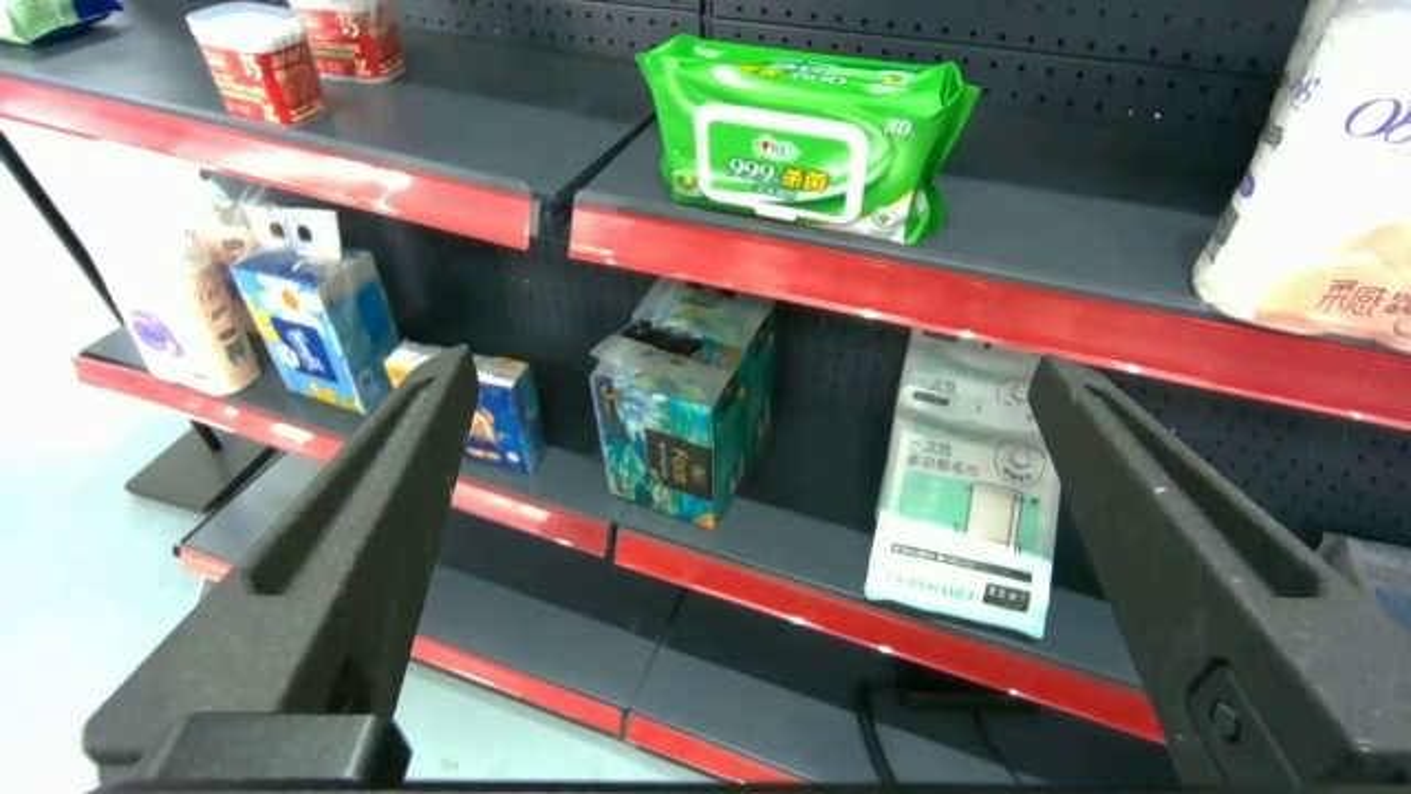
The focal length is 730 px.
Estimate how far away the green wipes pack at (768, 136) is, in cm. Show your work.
Physical size ≈ 18.7 cm
Edge pixels: (659, 124), (946, 156)
Size in the image = √((946 - 659)² + (156 - 124)²) = 289 px
Distance from the camera = focal length · physical size / size in the image = 730 · 18.7 / 289 = 47.2 cm
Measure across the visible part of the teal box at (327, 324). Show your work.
Physical size ≈ 14.9 cm
Edge pixels: (270, 352), (384, 298)
Size in the image = √((384 - 270)² + (352 - 298)²) = 126 px
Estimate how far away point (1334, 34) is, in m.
0.359
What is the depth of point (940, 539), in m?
0.720
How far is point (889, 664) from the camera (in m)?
1.047
